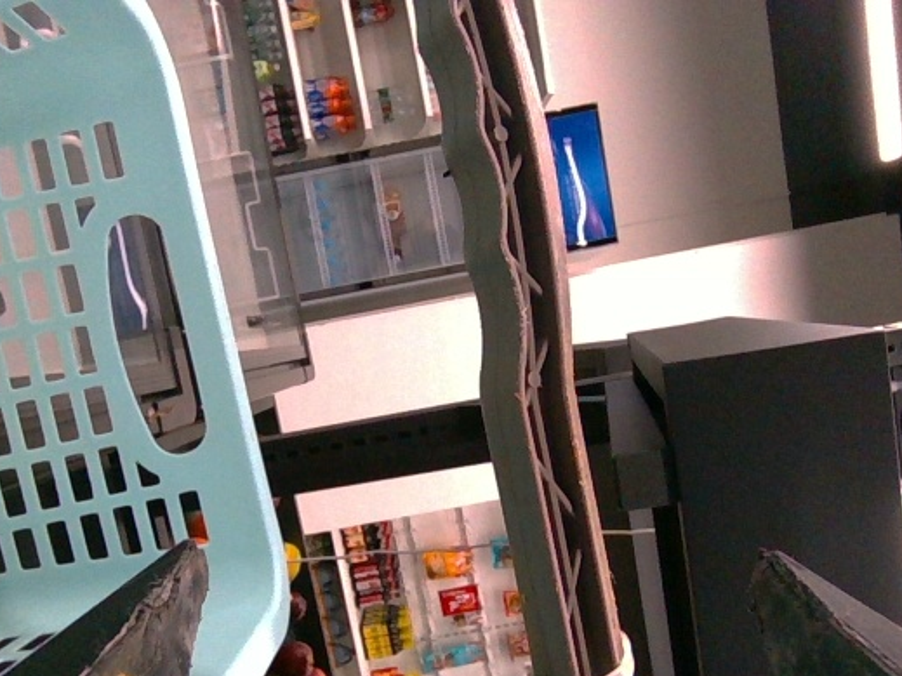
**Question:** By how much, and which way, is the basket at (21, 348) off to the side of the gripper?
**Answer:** left 18.9 centimeters

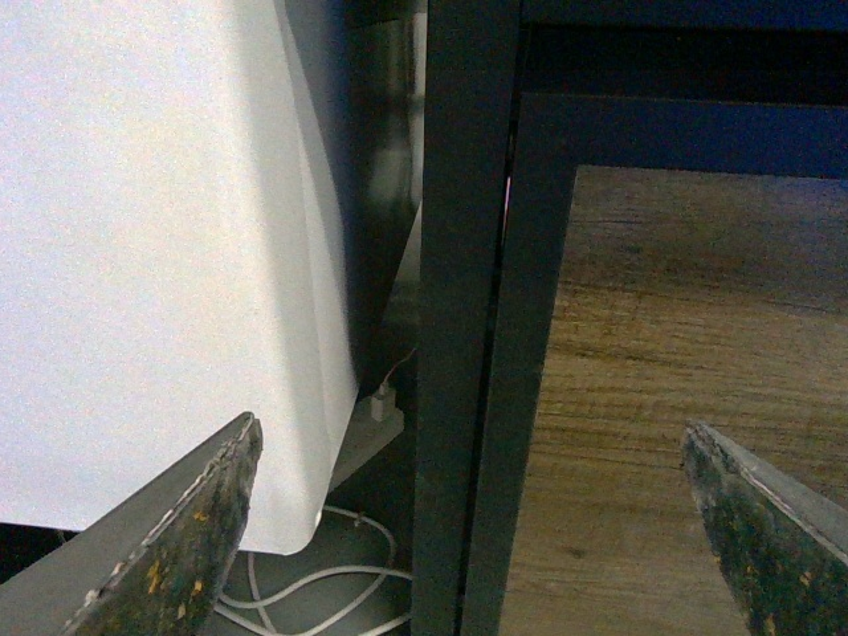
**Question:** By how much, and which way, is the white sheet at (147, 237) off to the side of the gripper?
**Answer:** left 11.9 centimeters

